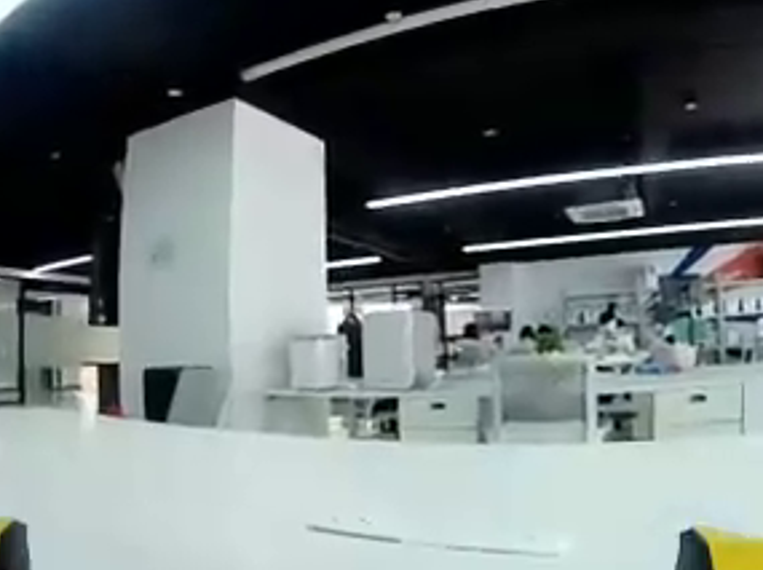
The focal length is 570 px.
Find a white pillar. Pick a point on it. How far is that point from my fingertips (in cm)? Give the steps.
Where the fingertips would meet: pixel (402, 522), depth ≈ 12.8 cm
White pillar: pixel (223, 226), depth ≈ 341.4 cm
Ahead = object depth - fingertip depth = 341.4 - 12.8 = 328.6 cm
Right of the fingertips ≈ -82.1 cm
Down from the fingertips ≈ -45.7 cm
Straight-line distance = √(ahead² + right² + down²) = √(328.6² + (-82.1)² + (-45.7)²) = 341.8 cm
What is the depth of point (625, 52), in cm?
320.6
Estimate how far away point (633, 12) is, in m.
2.778
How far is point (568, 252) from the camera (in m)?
5.809
